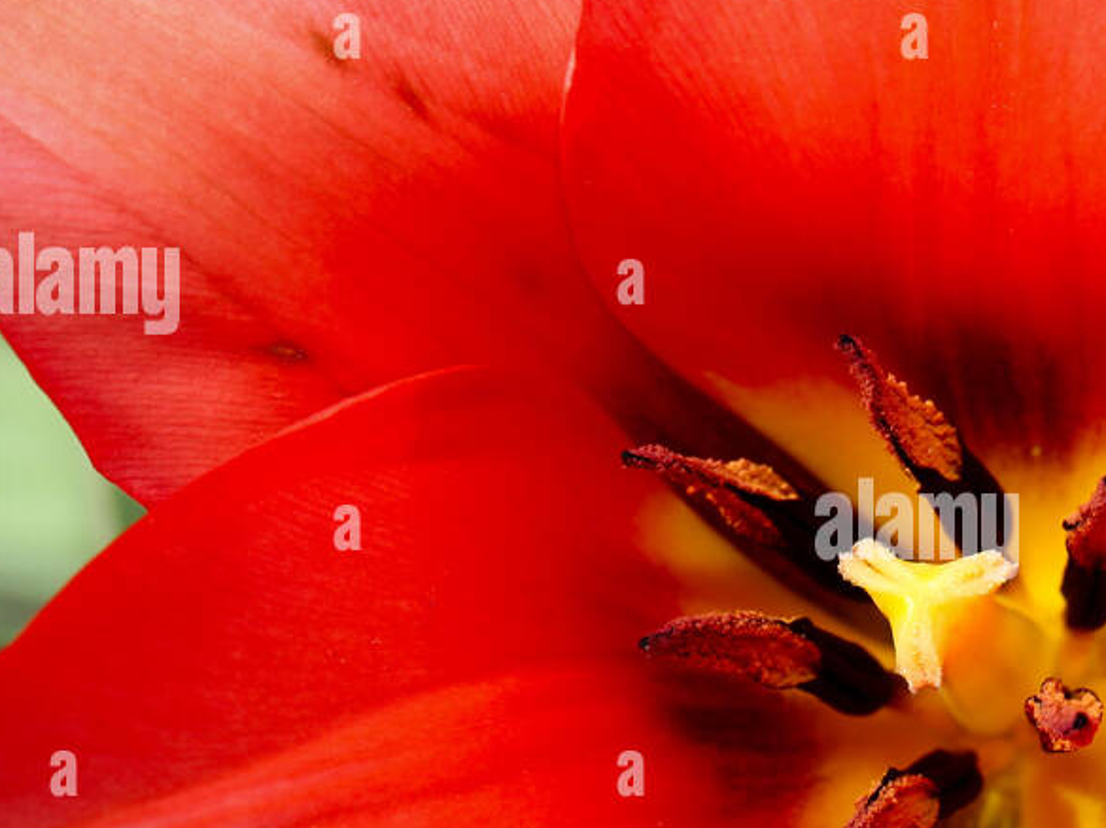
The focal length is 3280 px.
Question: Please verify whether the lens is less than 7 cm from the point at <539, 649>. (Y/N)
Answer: N

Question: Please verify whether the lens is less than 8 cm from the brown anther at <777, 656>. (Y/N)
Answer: N

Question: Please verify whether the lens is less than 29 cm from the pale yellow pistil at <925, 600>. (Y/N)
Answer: Y

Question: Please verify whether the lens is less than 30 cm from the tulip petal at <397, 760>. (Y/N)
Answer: Y

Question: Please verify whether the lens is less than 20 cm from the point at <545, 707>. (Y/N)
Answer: Y

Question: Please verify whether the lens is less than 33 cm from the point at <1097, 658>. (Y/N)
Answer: Y

